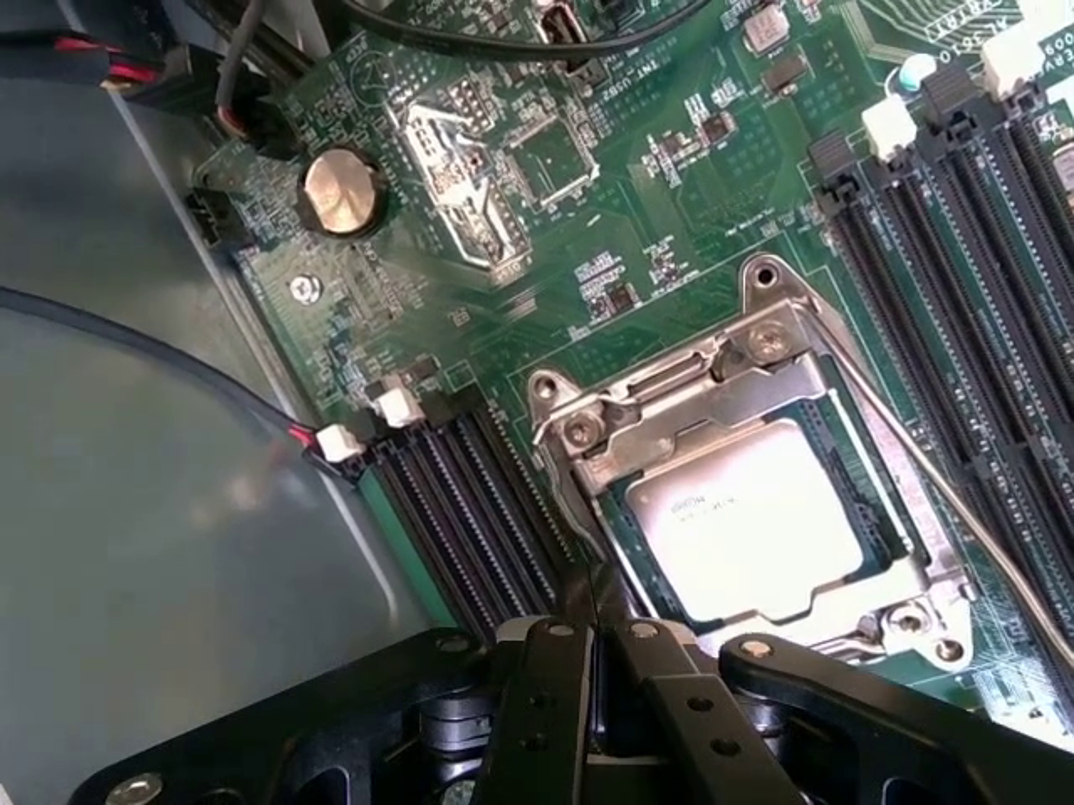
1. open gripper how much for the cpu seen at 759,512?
About 4.3 centimeters
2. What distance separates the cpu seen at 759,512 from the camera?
About 14.8 centimeters
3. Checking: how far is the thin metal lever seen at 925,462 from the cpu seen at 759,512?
About 3.6 centimeters
